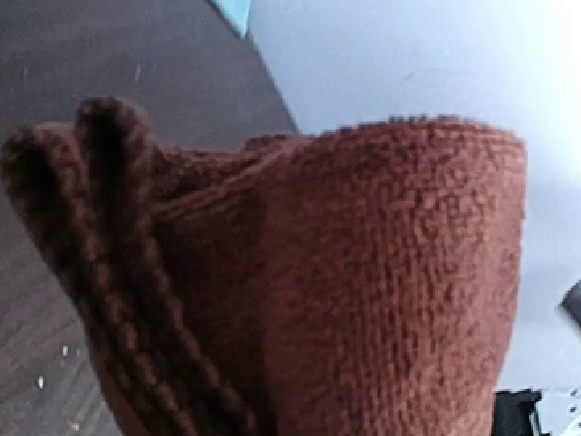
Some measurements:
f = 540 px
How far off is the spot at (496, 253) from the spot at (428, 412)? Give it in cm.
2.3 cm.
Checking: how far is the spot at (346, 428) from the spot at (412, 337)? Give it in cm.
1.4 cm.
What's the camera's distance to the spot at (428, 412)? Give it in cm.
6.3 cm.
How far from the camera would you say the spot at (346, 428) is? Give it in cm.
6.3 cm.
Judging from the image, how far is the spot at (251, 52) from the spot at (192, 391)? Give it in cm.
52.2 cm.
